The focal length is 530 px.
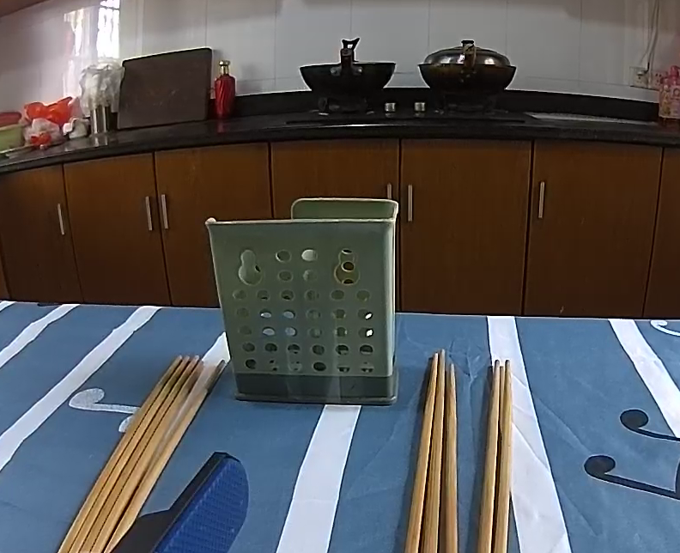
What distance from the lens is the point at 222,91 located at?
1982 mm

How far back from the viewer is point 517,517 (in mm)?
271

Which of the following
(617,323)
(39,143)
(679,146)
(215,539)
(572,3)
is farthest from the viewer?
(39,143)

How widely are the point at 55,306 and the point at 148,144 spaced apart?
1.077 metres

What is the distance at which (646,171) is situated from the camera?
1.394 meters

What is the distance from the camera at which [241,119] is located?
191.3 cm

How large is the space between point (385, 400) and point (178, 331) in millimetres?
258

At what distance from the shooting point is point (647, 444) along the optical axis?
314mm

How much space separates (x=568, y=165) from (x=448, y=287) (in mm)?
522

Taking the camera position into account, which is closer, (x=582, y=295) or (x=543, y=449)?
(x=543, y=449)

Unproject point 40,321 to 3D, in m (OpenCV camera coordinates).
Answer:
(-0.381, 0.049, 0.588)

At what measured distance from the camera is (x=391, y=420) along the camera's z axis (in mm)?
380

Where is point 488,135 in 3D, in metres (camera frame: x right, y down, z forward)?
(0.413, -0.409, 1.440)

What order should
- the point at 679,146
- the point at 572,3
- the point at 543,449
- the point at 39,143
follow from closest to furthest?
the point at 543,449 → the point at 679,146 → the point at 572,3 → the point at 39,143

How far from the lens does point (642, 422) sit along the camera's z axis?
34.0cm

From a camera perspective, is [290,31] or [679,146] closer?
[679,146]

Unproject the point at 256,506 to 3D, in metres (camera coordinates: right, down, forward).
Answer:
(-0.057, 0.138, 0.302)

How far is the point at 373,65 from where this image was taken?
5.243ft

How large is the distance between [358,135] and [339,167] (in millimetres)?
109

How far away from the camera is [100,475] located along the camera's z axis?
324 mm

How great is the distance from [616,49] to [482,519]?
2.106 meters

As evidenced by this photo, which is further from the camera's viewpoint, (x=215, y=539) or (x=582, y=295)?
(x=582, y=295)

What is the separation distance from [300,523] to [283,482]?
39 millimetres
